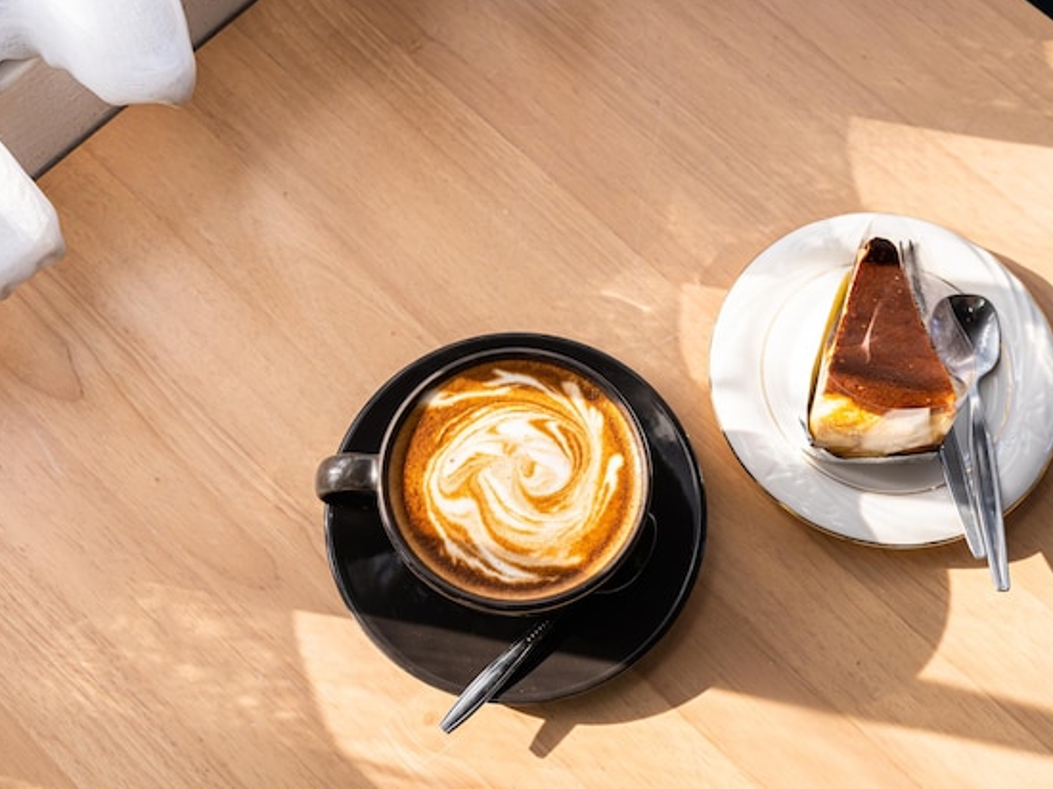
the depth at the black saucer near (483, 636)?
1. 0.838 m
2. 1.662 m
1. 0.838 m
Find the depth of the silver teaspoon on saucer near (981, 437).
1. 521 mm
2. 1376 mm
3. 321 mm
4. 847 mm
4. 847 mm
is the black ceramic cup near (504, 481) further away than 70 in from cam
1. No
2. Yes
1. No
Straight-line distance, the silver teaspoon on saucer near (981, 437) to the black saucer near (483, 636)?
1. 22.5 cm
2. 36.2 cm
1. 22.5 cm
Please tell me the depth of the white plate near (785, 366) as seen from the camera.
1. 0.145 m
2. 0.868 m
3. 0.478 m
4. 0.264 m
2. 0.868 m
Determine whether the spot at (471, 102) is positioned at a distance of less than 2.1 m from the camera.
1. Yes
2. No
1. Yes
